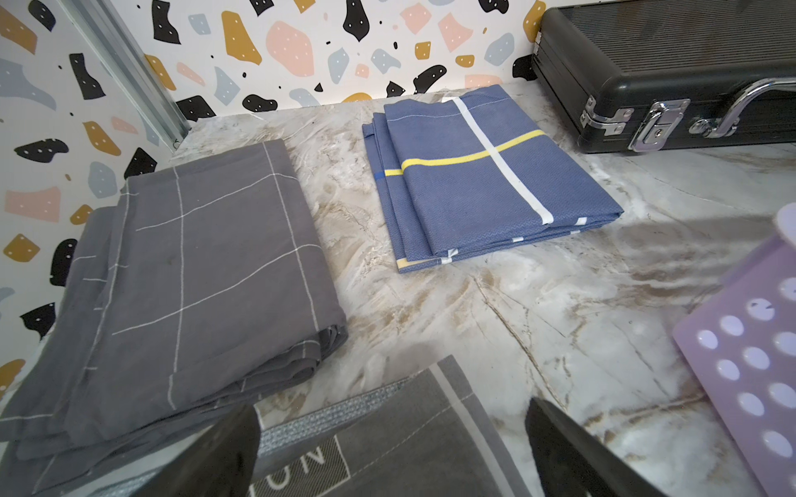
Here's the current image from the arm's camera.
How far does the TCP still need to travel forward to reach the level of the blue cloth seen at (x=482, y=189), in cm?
17.1cm

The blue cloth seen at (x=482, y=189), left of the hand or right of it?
right

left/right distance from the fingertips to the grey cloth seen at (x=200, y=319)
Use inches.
4.9in left

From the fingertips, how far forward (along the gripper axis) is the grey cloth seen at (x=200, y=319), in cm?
7.8cm

